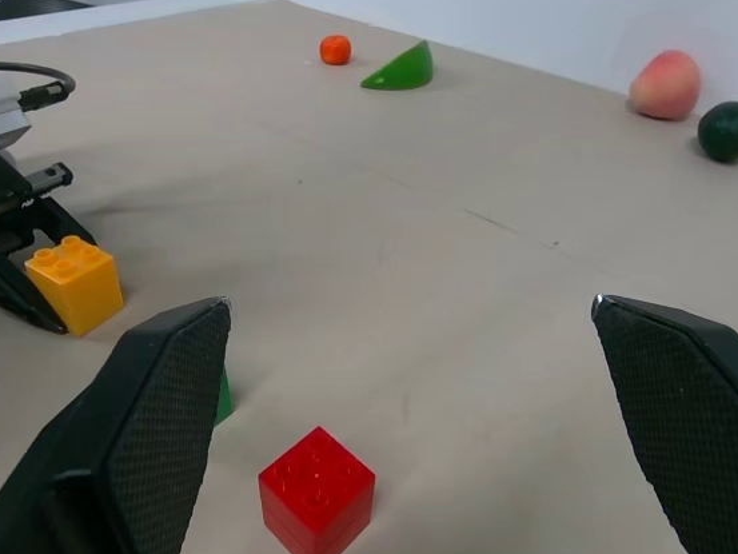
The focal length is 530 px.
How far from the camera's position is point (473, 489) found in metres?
0.219

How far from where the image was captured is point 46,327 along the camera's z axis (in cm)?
27.0

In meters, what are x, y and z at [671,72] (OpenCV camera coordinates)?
(0.337, -0.227, 0.581)

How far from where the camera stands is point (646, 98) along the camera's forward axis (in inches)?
23.30

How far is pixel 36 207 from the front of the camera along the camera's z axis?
29.8 centimetres

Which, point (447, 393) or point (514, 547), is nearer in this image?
point (514, 547)

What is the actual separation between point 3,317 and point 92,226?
88 mm

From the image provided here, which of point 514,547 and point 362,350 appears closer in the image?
point 514,547

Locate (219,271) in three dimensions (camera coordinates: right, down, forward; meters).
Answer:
(-0.090, -0.003, 0.319)

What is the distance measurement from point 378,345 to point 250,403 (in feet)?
0.240

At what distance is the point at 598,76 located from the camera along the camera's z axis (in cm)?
66.4

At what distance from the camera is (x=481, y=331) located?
0.293 meters

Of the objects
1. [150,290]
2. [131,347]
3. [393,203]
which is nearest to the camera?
[131,347]

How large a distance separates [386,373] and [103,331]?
0.149m

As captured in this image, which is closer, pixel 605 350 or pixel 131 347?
pixel 131 347

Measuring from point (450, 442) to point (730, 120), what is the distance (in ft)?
1.486

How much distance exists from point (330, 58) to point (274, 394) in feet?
1.724

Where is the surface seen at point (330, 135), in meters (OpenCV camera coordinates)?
(-0.035, -0.133, 0.492)

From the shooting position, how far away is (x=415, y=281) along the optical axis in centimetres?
32.7

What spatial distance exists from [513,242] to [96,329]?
0.871 feet

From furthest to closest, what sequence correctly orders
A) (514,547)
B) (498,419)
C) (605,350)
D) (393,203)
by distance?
1. (393,203)
2. (498,419)
3. (514,547)
4. (605,350)

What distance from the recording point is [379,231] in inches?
14.51

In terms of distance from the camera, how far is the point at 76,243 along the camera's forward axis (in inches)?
10.44
